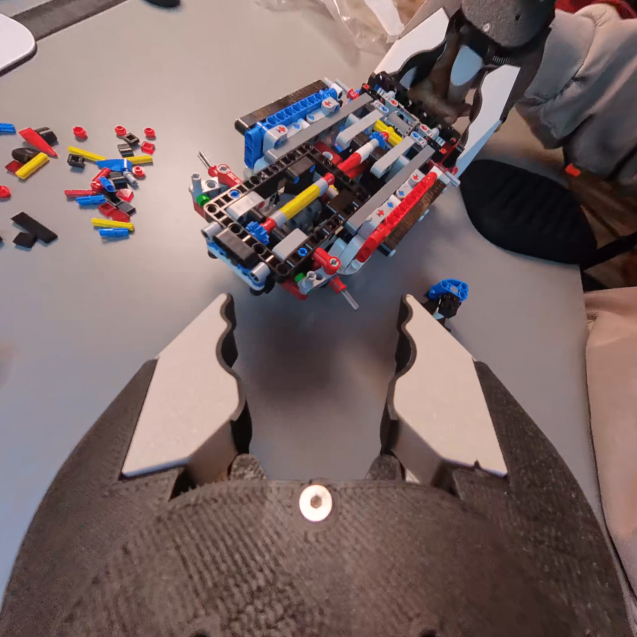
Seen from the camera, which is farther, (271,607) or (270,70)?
(270,70)

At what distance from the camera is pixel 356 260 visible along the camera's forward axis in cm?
16.6

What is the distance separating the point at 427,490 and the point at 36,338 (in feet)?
0.660

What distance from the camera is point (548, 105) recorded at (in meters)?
0.309

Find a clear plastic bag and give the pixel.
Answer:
(344, 17)

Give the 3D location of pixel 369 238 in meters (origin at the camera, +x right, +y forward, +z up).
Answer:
(0.030, 0.155, 0.046)

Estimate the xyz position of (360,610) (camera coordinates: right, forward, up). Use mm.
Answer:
(6, 39, -42)

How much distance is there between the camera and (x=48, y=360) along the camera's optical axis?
5.74 inches

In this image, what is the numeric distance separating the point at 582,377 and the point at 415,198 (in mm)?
252

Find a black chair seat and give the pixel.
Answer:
(518, 212)

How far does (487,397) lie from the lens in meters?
0.076

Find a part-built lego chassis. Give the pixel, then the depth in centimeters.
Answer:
(327, 191), 16.8 centimeters

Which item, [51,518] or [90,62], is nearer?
[51,518]

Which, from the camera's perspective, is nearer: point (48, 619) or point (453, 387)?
point (48, 619)

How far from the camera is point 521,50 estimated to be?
0.754 feet

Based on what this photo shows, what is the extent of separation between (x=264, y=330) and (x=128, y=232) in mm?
113

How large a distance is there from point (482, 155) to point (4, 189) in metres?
0.483

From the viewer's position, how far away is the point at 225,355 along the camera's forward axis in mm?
96

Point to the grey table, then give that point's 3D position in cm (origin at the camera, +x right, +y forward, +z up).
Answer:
(135,327), at (-11.1, 16.5, -0.5)

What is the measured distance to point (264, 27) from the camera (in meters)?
0.327

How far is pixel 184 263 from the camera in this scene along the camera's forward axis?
0.620 feet
